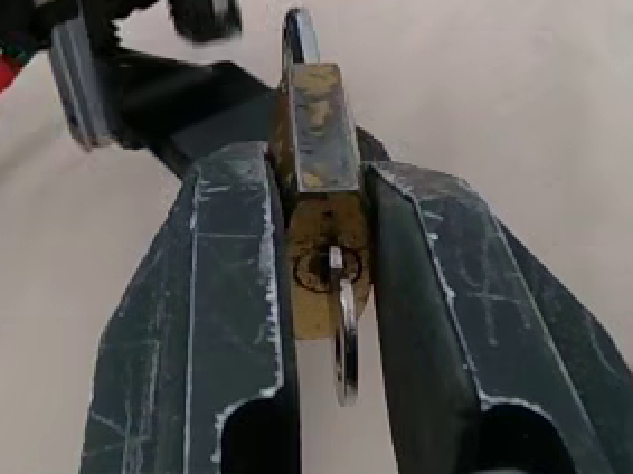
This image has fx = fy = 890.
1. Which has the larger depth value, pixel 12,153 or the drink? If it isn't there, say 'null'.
null
2. Where in the image can you see a brass padlock? If it isn't there, say 'null'.
312,141
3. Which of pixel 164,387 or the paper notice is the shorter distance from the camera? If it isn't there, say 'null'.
null
4. Locate the key and estimate the distance from the camera (millimeters). If it isn't there, say 'null'.
345,336, 99 mm
